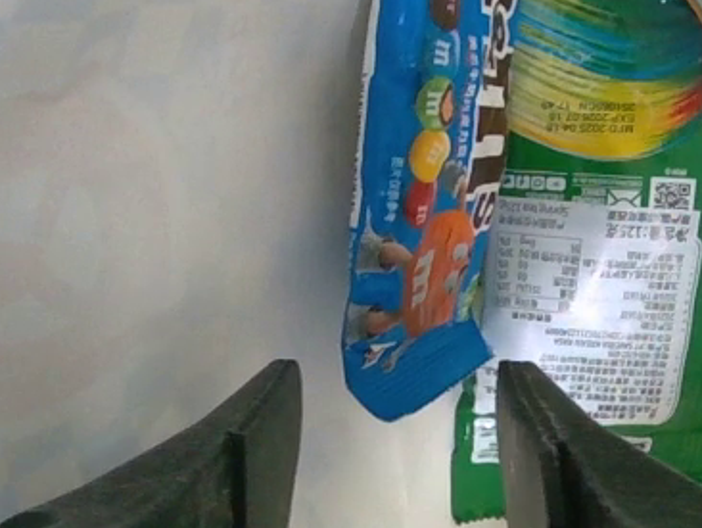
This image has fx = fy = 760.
I'm trying to tell which is farther from the camera, the point at x=660, y=469 or the point at x=666, y=329. Use a full sentence. Of the point at x=660, y=469 and the point at x=666, y=329, the one sitting further away is the point at x=666, y=329.
Which of these is closer to the viewer: the point at x=382, y=367 or the point at x=683, y=415? Use a full sentence. Between the point at x=683, y=415 and the point at x=382, y=367, the nearer to the camera turns out to be the point at x=382, y=367.
Let me know the depth of the point at x=348, y=494. Use a full sentence. From where the picture was taken, the point at x=348, y=494 is about 19.9 cm away.
